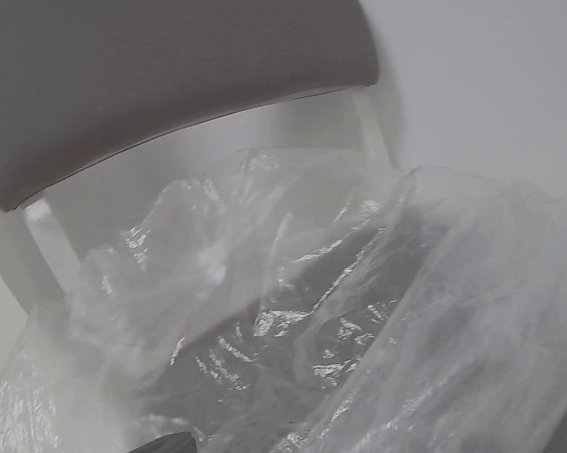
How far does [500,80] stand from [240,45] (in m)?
0.327

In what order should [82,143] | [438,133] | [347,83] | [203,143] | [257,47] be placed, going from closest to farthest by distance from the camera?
1. [82,143]
2. [257,47]
3. [347,83]
4. [438,133]
5. [203,143]

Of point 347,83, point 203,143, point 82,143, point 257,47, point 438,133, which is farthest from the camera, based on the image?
point 203,143

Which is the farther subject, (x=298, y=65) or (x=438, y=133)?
(x=438, y=133)

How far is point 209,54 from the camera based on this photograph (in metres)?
0.217

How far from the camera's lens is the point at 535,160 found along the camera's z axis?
1.097 feet

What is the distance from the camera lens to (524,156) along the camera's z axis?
33.8cm

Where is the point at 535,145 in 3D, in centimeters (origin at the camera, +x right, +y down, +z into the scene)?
(34.8, -13.7, 32.7)

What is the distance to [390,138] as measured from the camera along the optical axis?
1.240 feet

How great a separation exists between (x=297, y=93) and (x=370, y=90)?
103 mm

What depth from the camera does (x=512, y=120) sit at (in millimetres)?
326

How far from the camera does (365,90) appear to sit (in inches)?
12.89

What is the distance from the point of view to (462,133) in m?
0.351

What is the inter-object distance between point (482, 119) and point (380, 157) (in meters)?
0.161

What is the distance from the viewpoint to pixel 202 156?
43.1cm

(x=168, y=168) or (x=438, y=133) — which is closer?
(x=438, y=133)

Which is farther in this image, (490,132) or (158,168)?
(158,168)

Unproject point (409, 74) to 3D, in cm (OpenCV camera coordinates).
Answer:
(15.1, -20.1, 34.2)

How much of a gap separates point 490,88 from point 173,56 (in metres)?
0.368

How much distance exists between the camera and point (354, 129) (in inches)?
13.98

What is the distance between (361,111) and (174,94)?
0.216 metres

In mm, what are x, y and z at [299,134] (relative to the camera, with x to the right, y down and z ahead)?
(20, -123, 390)
